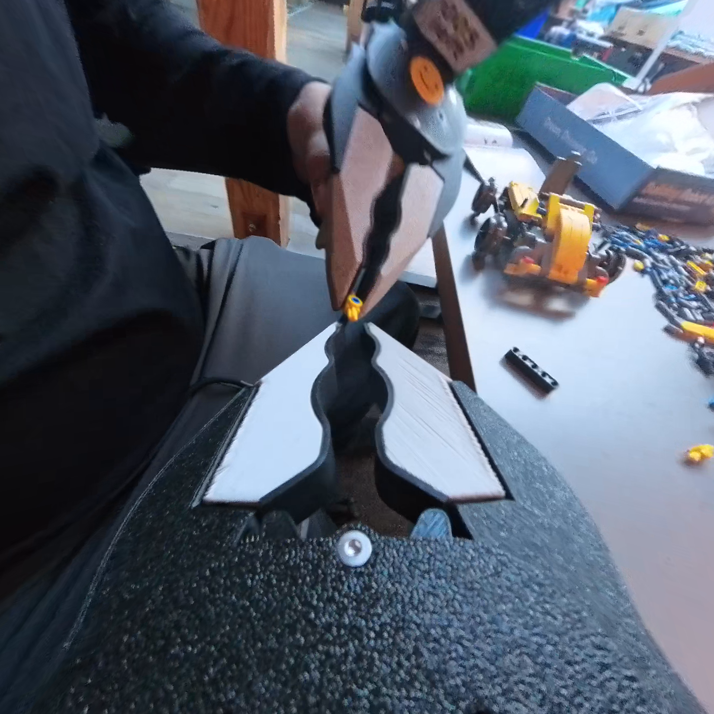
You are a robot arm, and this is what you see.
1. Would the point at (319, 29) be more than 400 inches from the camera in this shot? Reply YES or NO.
NO.
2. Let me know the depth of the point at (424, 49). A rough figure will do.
I'd say 7 inches.
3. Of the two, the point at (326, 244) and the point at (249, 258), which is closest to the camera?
The point at (326, 244), I think.
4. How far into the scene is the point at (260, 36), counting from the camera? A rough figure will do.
About 29 inches.
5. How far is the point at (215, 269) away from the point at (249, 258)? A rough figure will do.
About 2 inches apart.
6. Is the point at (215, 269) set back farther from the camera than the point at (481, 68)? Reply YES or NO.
NO.
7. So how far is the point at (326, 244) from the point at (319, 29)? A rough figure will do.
My estimate is 245 inches.
